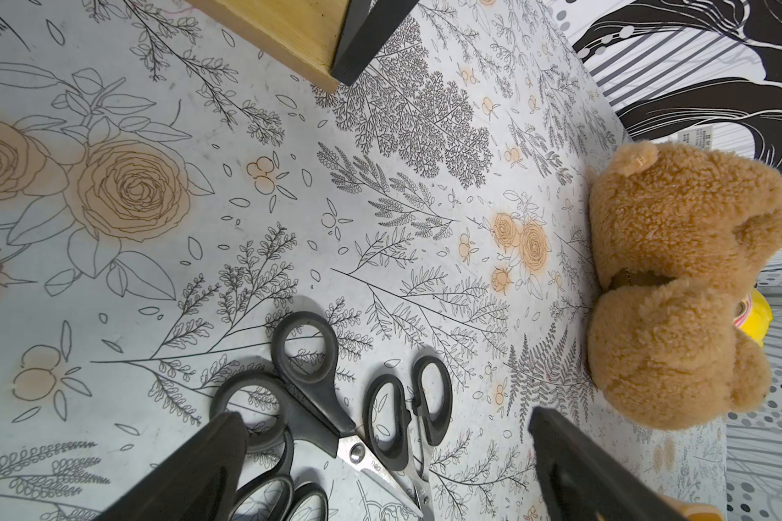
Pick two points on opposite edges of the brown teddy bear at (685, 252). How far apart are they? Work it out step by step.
True span: about 21.7 cm
Edge pixels: (655, 427), (703, 151)
Apparent span = sqrt((703 - 655)^2 + (427 - 151)^2) = 280 px
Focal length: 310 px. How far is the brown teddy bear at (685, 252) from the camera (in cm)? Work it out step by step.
Depth = focal length * true span / apparent span = 310 * 21.7 / 280 = 24.0 cm
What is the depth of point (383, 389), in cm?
18.3
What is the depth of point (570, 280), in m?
0.307
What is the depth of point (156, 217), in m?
0.130
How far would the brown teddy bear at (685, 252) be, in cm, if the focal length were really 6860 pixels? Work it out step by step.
Depth = focal length * true span / apparent span = 6860 * 21.7 / 280 = 531.6 cm
